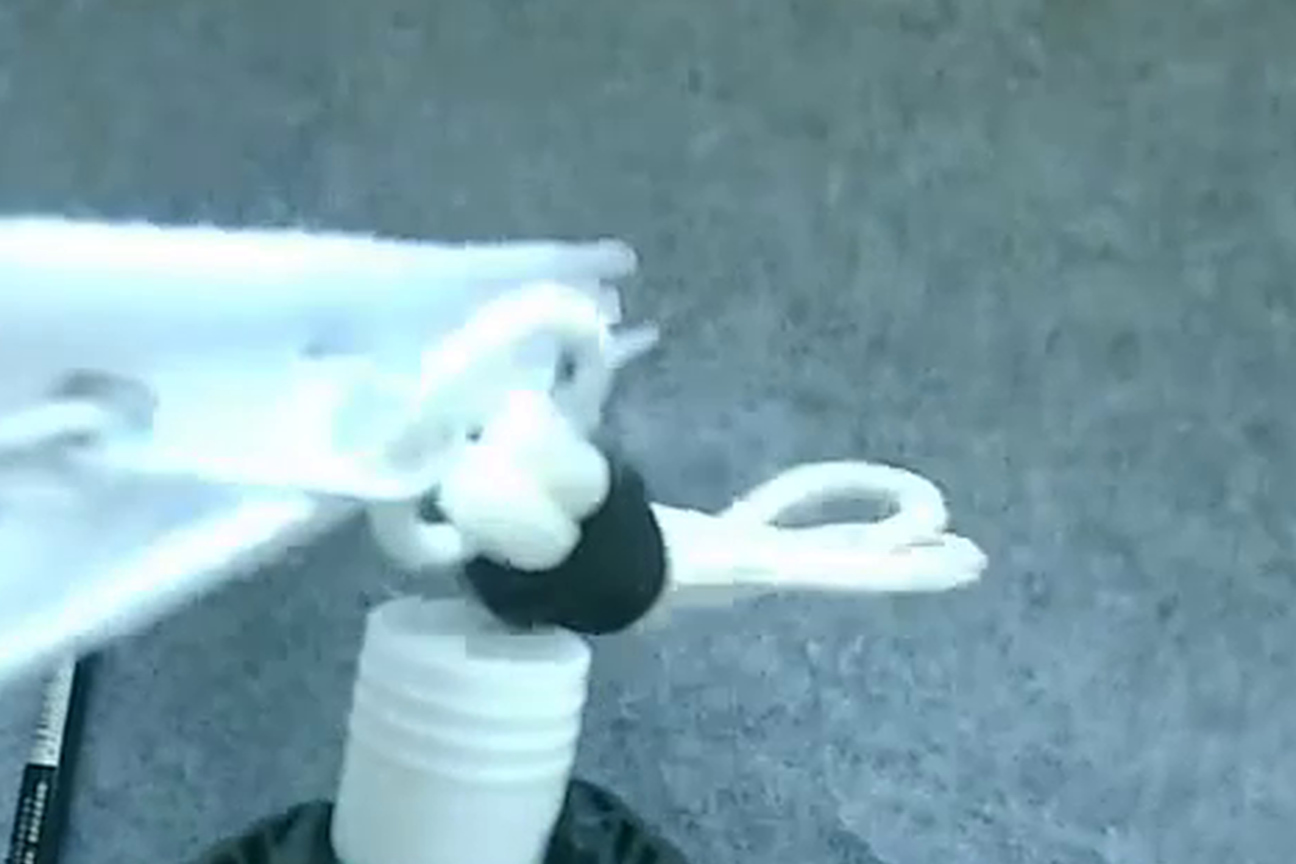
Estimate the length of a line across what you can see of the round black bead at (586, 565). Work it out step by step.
Real span ≈ 1.7 cm
Endpoints: (510, 623), (652, 515)
Span in the image = √((652 − 510)² + (623 − 515)²) = 178 px
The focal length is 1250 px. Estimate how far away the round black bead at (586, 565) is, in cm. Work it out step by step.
Depth = focal length × real span / span in the image = 1250 × 1.7 / 178 = 11.9 cm
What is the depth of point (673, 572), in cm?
12.5
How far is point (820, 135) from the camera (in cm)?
29.3
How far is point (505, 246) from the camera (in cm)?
30.3
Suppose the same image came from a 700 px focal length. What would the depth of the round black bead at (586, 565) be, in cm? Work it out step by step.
Depth = focal length × real span / span in the image = 700 × 1.7 / 178 = 6.7 cm
